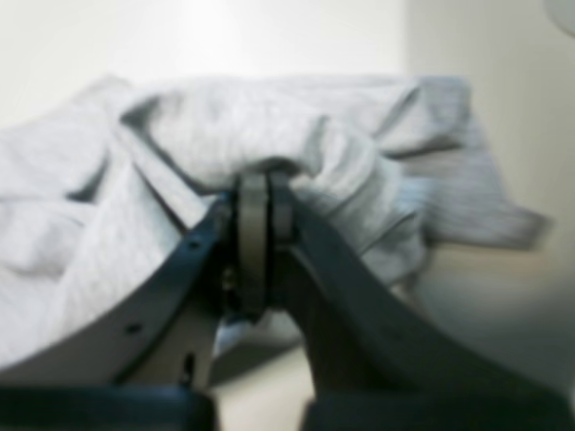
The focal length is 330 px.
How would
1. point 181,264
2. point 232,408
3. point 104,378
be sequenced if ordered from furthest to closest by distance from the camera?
1. point 232,408
2. point 181,264
3. point 104,378

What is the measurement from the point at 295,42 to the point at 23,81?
0.216 metres

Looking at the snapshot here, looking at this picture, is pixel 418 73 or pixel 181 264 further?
pixel 418 73

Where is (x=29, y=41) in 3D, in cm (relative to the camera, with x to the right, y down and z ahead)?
(-21.0, -14.2, 24.8)

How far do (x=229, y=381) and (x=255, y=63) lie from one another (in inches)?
8.80

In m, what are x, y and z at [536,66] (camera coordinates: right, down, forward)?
(0.185, -0.111, 0.257)

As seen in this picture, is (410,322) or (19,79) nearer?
(410,322)

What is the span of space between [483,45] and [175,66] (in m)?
0.235

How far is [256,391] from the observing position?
0.195 m

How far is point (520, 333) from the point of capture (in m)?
0.212

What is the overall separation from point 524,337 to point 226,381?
0.184 m

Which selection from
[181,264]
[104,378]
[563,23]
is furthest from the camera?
[563,23]

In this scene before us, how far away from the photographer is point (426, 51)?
0.257 meters

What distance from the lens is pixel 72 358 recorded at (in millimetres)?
49

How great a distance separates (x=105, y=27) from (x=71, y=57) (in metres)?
0.037

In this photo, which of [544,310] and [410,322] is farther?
[544,310]

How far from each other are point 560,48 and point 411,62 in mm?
114

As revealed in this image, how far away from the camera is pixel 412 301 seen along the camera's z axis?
0.213 metres

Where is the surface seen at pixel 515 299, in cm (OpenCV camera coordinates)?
(14.2, 5.3, 21.7)

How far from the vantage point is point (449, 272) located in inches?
8.63

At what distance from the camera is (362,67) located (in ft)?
0.826

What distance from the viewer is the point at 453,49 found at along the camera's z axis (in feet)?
0.846

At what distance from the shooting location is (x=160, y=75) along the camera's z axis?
24.5cm
